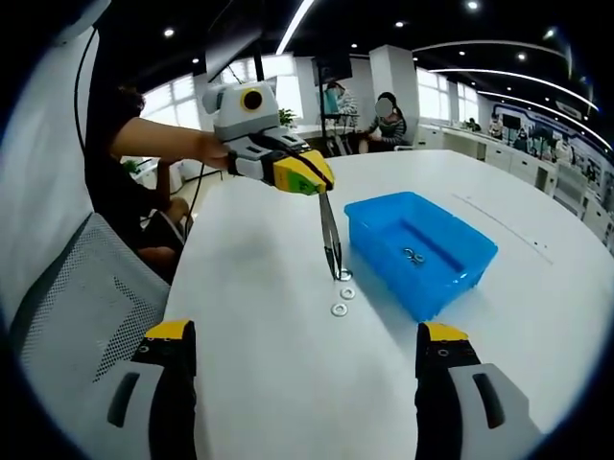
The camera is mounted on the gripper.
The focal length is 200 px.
[request] Straight-line distance, the spot at pixel [217, 387] to the spot at pixel [392, 172]? Give it in centimeters. Roughly is fine.
[reply] That's roughly 60 centimeters.
[request] Straight-line distance, the spot at pixel [443, 338] to the spot at pixel [213, 354]? Give it in centimeters. Roughly is fine.
[reply] That's roughly 19 centimeters.
[request] Straight-line distance, the spot at pixel [347, 301] to the spot at pixel [424, 152]? Give it in centimeters. Roughly is fine.
[reply] That's roughly 86 centimeters.
[request] distance from camera to the spot at pixel [443, 338]? Give it in centimeters. Roughly is fine.
[reply] It's about 8 centimeters away.
[request] Out of the spot at pixel [217, 387] and the spot at pixel [213, 354], which is closer in?
[reply] The spot at pixel [217, 387], it seems.
[request] Please tell me the depth of the spot at pixel [424, 152] as seen from the camera. Give it in centimeters. Roughly is fine.
[reply] The camera is 76 centimeters from the spot at pixel [424, 152].
[request] How much depth separates the spot at pixel [354, 381] from the spot at pixel [347, 301]? Give it in centimeters. Roughly is fine.
[reply] About 7 centimeters.
